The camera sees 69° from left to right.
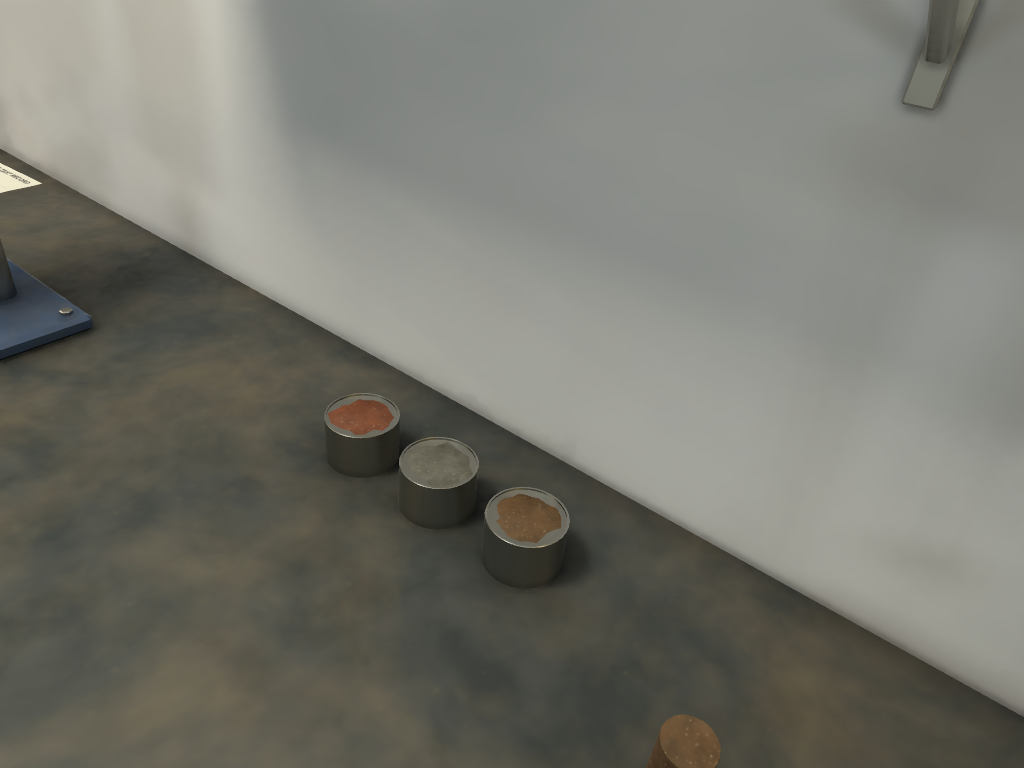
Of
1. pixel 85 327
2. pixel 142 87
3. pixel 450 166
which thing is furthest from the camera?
pixel 142 87

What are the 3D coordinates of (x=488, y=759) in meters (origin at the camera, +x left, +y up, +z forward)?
(0.016, -0.254, 0.503)

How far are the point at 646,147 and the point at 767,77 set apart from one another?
0.104 meters

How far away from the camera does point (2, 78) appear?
122.8cm

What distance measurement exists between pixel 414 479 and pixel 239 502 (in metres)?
0.165

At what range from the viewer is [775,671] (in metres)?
0.584

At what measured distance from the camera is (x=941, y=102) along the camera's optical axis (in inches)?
17.76

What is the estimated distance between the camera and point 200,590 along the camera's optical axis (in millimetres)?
593

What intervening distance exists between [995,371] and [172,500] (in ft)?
2.165

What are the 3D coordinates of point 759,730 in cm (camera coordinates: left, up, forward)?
(-18.0, -25.1, 54.1)

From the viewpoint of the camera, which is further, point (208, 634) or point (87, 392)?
point (87, 392)

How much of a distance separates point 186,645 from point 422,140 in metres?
0.486

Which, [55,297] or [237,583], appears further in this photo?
[55,297]

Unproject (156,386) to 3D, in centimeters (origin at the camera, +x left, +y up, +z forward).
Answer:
(38.5, -0.3, 80.6)

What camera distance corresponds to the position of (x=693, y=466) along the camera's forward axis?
677 mm

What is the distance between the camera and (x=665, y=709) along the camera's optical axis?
0.547 meters

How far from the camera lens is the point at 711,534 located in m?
0.696

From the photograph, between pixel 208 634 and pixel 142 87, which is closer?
pixel 208 634

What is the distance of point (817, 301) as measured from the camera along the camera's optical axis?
1.793ft

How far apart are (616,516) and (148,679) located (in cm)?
40.9

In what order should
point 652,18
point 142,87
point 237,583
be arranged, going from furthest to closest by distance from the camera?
point 142,87 > point 237,583 > point 652,18

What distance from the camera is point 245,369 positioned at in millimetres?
848

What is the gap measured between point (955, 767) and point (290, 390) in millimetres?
687
